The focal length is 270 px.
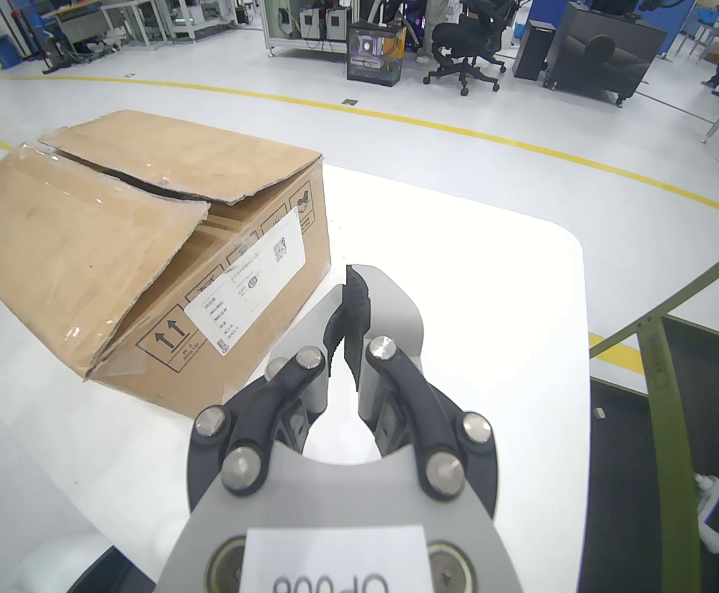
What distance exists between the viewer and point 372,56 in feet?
7.463

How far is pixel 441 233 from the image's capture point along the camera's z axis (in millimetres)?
418

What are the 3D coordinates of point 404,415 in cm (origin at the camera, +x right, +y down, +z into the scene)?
(1.5, 3.4, 7.2)

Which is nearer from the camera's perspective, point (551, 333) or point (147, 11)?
point (551, 333)

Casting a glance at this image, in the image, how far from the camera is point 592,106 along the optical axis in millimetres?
2217

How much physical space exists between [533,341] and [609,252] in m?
1.376

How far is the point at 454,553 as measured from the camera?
1.91 inches

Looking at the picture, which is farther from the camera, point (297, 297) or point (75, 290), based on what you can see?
point (297, 297)

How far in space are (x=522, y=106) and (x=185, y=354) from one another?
2.941m

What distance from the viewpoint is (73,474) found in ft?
0.779

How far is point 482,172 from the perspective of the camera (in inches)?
62.03

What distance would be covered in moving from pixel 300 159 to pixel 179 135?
0.135 m

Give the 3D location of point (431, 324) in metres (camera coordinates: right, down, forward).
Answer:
(0.100, 0.044, 0.328)

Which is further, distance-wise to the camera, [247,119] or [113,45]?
[113,45]

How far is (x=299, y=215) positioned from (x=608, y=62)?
351.3 centimetres

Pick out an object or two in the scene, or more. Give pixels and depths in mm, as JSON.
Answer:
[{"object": "brown cardboard box", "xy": [141, 241], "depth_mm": 169}]

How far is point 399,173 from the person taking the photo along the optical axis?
1.571m

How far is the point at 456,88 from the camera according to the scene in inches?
91.93
